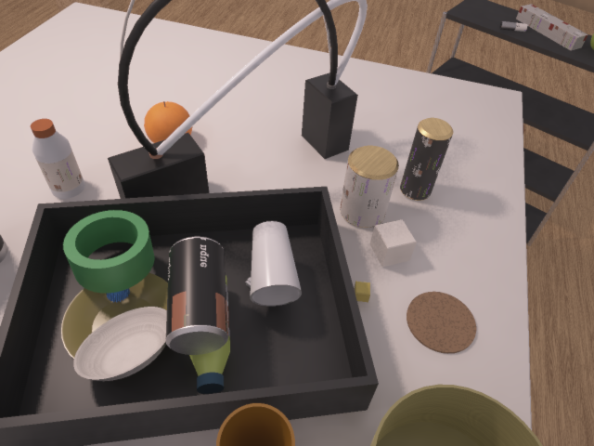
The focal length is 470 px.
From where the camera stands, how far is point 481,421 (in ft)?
1.644

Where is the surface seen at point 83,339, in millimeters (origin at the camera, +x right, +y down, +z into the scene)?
(-262, 143, 578)

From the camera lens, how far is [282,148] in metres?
0.863

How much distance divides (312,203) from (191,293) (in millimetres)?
259

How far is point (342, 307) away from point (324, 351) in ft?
0.197

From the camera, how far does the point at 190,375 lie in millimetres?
566

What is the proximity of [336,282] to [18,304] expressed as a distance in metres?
0.383

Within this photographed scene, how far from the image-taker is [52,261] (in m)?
0.652

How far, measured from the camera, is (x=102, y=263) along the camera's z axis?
0.572 meters

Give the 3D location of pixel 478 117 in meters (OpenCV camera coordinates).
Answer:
(0.369, -0.214, 0.960)

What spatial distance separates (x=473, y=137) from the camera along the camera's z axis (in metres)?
0.913

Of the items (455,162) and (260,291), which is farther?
(455,162)

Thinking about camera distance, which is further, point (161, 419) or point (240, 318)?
point (240, 318)

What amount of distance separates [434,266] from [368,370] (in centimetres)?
25.0

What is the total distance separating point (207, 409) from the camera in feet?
1.586

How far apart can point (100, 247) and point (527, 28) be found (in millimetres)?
1320

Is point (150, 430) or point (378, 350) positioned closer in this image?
point (150, 430)

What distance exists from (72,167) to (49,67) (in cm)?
41.1

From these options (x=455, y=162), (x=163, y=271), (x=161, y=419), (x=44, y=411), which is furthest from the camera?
(x=455, y=162)

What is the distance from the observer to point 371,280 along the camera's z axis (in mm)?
676

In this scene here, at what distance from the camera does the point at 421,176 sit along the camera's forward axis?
2.444 feet

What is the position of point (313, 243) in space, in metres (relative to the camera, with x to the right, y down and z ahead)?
(0.024, 0.031, 0.712)

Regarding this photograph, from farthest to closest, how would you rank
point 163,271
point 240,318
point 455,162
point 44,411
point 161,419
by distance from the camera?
point 455,162 > point 163,271 > point 240,318 > point 44,411 > point 161,419
